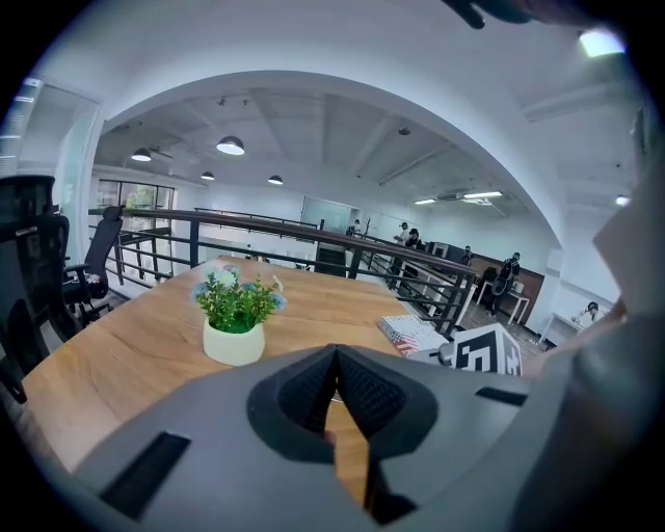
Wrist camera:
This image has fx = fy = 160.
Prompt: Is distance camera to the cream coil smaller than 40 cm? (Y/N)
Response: No cream coil in view.

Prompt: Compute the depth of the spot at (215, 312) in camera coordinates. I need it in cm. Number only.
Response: 23.5

